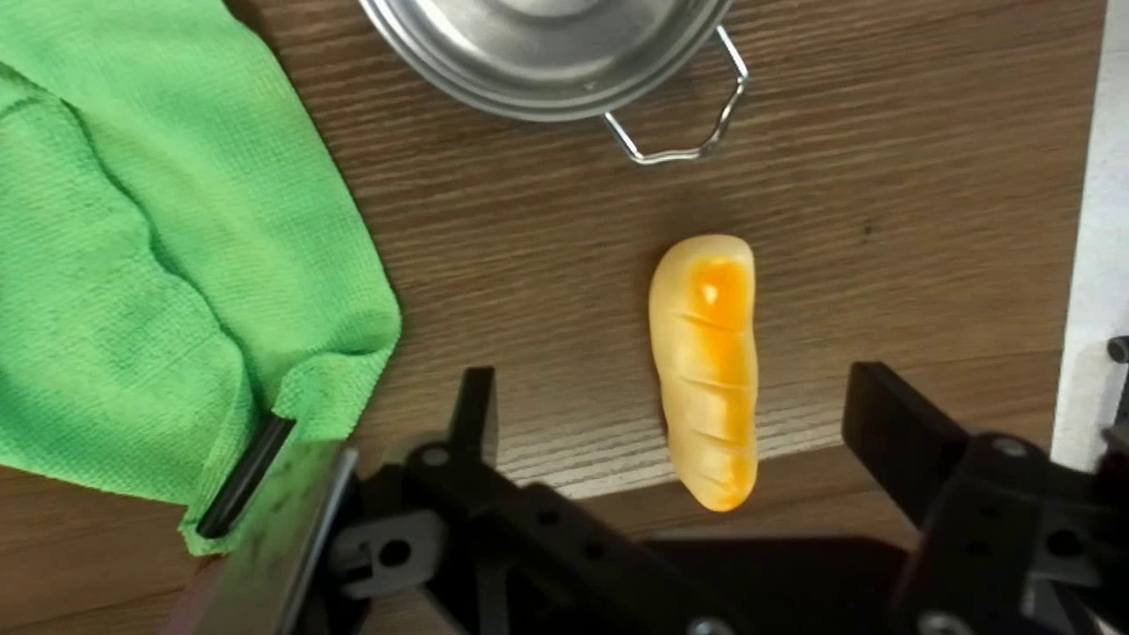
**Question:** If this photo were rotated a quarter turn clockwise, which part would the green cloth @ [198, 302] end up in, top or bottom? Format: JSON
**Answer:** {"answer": "top"}

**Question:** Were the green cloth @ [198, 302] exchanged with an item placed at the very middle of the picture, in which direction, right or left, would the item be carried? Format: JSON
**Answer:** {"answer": "left"}

